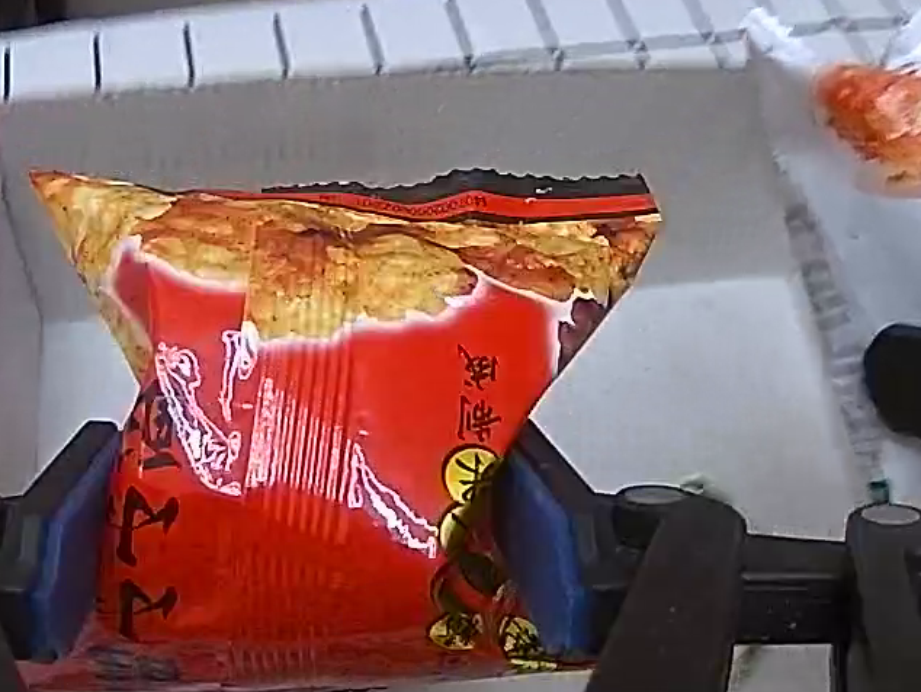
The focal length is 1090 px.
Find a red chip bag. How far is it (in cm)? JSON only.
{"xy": [339, 361], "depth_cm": 12.4}
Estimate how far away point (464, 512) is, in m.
0.12
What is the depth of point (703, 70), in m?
0.29
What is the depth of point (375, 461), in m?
0.12
